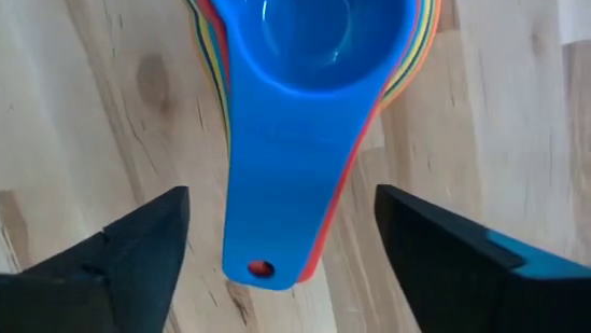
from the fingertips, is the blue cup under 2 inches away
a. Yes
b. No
b
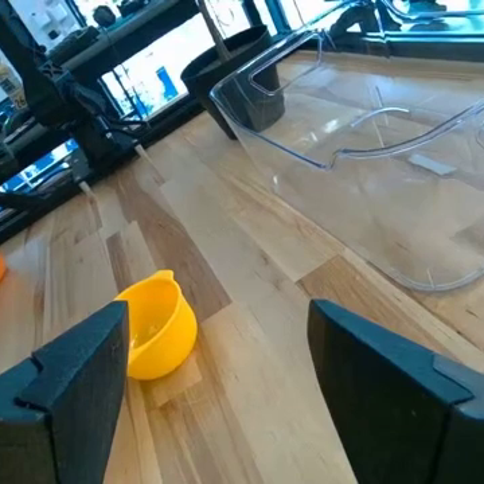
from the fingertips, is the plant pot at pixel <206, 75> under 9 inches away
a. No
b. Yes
a
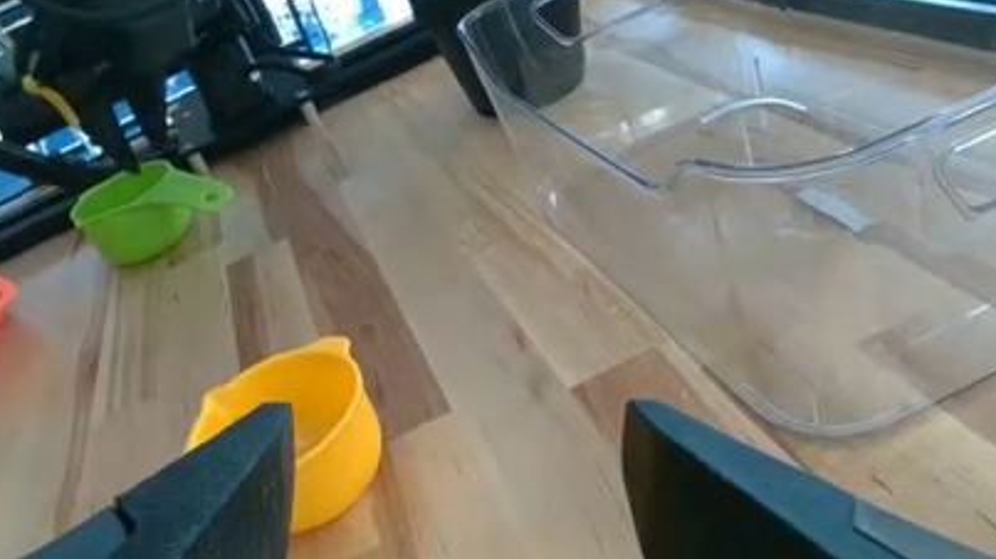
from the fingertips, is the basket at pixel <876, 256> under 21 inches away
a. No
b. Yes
b
